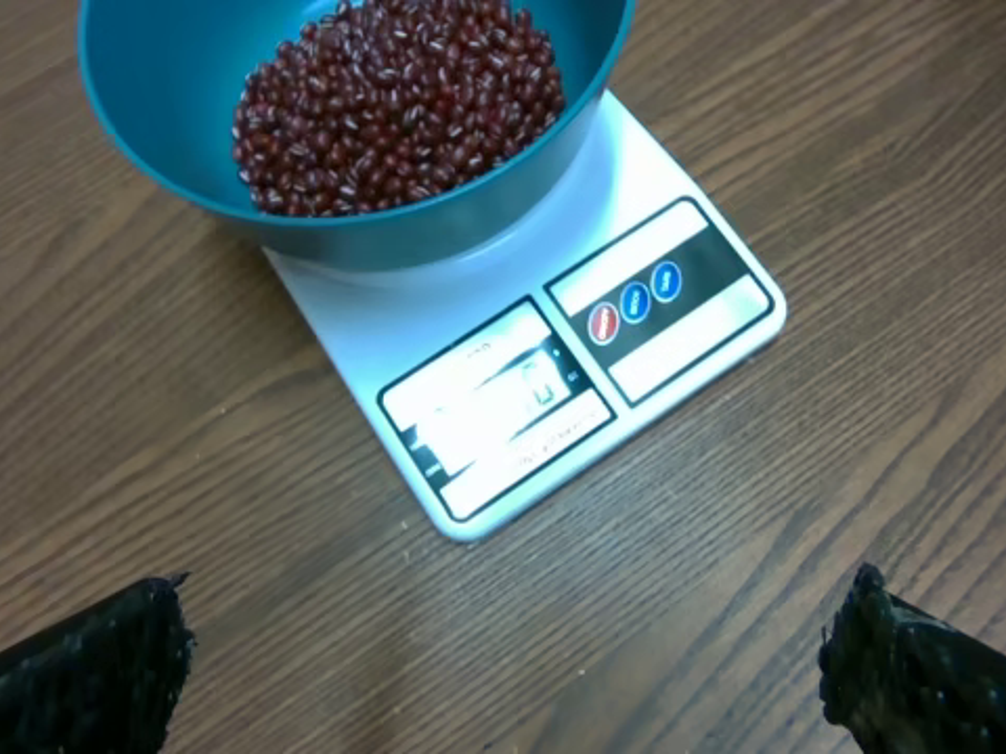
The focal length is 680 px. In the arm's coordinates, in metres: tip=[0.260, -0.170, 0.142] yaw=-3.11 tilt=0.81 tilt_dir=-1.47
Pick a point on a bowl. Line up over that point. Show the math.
Bowl: pixel (170, 51)
Where the gripper would land: (549, 626)
Offset right in the image ≈ -0.127 m
Offset up in the image ≈ 0.186 m
Image right, in the arm's axes = (cos(yaw), sin(yaw)) = (cos(-3.11), sin(-3.11)) = (-1.000, -0.032)
Image up, in the arm's axes = (-sin(yaw), cos(yaw)) = (0.032, -1.000)
Move = offset right · image right + offset up · image up = -0.127 · (-1.000, -0.032) + 0.186 · (0.032, -1.000) = (0.133, -0.182) m
New position = tip + move = (0.260, -0.170) + (0.133, -0.182) = (0.393, -0.352) m
Length of the move = √(0.133² + (-0.182)²) = 0.225 m
Lined up already (within 0.02 m)? 0.225 ≥ 0.02, so no
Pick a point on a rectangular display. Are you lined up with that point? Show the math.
Rectangular display: pixel (497, 405)
Where the gripper would land: (549, 626)
Offset right in the image ≈ -0.018 m
Offset up in the image ≈ 0.075 m
Image right, in the arm's axes = (cos(yaw), sin(yaw)) = (cos(-3.11), sin(-3.11)) = (-1.000, -0.032)
Image up, in the arm's axes = (-sin(yaw), cos(yaw)) = (0.032, -1.000)
Move = offset right · image right + offset up · image up = -0.018 · (-1.000, -0.032) + 0.075 · (0.032, -1.000) = (0.020, -0.074) m
New position = tip + move = (0.260, -0.170) + (0.020, -0.074) = (0.280, -0.244) m
Length of the move = √(0.020² + (-0.074)²) = 0.077 m
Lined up (within 0.02 m)? 0.077 ≥ 0.02, so no
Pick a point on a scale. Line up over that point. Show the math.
Scale: pixel (514, 352)
Where the gripper would land: (549, 626)
Offset right in the image ≈ -0.011 m
Offset up in the image ≈ 0.093 m
Image right, in the arm's axes = (cos(yaw), sin(yaw)) = (cos(-3.11), sin(-3.11)) = (-1.000, -0.032)
Image up, in the arm's axes = (-sin(yaw), cos(yaw)) = (0.032, -1.000)
Move = offset right · image right + offset up · image up = -0.011 · (-1.000, -0.032) + 0.093 · (0.032, -1.000) = (0.014, -0.093) m
New position = tip + move = (0.260, -0.170) + (0.014, -0.093) = (0.274, -0.263) m
Length of the move = √(0.014² + (-0.093)²) = 0.094 m
Lined up already (within 0.02 m)? 0.094 ≥ 0.02, so no
